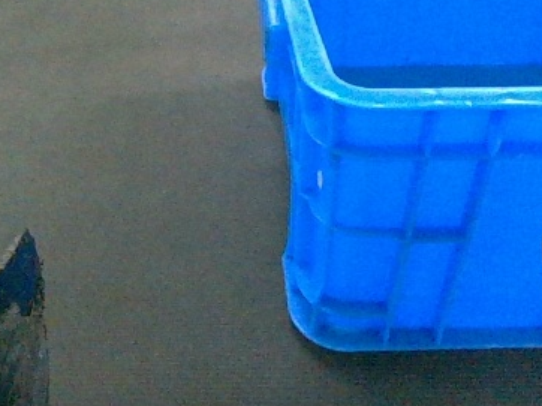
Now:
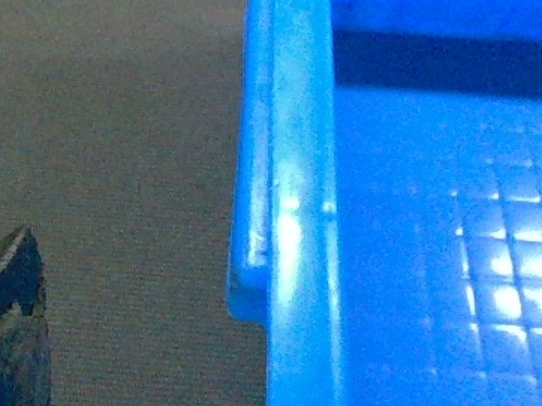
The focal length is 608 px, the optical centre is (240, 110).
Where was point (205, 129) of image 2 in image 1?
[232, 117]
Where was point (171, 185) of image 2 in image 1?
[215, 140]
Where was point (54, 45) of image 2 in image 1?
[131, 89]
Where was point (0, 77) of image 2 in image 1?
[100, 103]
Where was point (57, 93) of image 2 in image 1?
[137, 108]
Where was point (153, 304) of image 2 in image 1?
[212, 187]
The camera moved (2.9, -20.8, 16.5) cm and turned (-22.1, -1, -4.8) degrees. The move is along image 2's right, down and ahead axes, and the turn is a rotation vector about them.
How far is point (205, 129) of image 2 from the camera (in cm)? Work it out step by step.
In image 1: (232, 117)
Lens distortion: small
Without the rotation = (232, 117) rotated by (22.1, 1, 4.8) degrees = (252, -129)
Disparity in y = -129 − 129 = -258 px
Pixels from centre = -129 − 110 = -239 px
Depth = (focal length × move down − pixels from centre × move ahead) / disparity = (608 × (-20.8) − (-239) × 16.5) / (-258) = (-12646.4 − (-3943.5)) / (-258) = -8702.9 / (-258) = 33.7 cm
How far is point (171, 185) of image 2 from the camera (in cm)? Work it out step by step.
In image 1: (215, 140)
Lens distortion: small
Without the rotation = (215, 140) rotated by (22.1, 1, 4.8) degrees = (232, -104)
Disparity in y = -104 − 185 = -289 px
Pixels from centre = -104 − 110 = -214 px
Depth = (focal length × move down − pixels from centre × move ahead) / disparity = (608 × (-20.8) − (-214) × 16.5) / (-289) = (-12646.4 − (-3531)) / (-289) = -9115.4 / (-289) = 31.5 cm
